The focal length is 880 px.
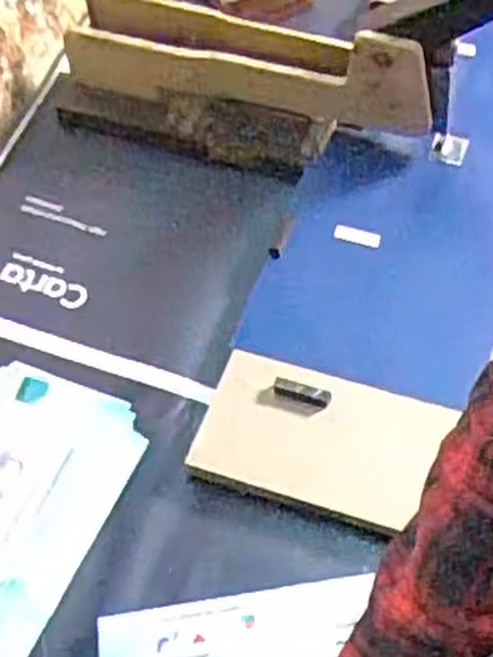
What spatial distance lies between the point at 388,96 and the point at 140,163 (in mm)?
250

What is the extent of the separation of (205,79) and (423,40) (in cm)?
20.9

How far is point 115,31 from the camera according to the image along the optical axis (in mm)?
840

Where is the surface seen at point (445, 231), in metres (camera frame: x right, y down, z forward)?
(0.198, -0.096, 0.870)

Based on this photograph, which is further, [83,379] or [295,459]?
[83,379]

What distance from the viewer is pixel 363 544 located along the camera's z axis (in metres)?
0.669

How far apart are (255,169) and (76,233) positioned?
0.576 feet

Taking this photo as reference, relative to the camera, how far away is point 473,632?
1.402ft

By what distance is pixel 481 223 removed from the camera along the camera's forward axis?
0.869m

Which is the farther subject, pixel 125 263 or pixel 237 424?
pixel 125 263

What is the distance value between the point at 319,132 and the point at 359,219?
3.57 inches

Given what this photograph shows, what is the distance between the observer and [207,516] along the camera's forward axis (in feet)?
2.285

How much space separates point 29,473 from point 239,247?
11.63 inches

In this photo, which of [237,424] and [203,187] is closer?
[237,424]

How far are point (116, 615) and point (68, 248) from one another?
346mm

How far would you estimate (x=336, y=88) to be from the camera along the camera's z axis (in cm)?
76.1

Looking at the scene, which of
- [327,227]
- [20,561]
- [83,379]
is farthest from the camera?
[327,227]

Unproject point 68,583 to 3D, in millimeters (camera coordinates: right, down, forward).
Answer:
(-133, 193, 676)

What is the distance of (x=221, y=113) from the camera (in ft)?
2.743

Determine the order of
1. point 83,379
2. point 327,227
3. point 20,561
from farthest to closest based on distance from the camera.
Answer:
point 327,227, point 83,379, point 20,561

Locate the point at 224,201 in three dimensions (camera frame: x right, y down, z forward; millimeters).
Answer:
(-18, -118, 856)

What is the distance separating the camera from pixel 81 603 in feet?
2.212

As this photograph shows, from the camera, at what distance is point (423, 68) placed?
0.730 metres
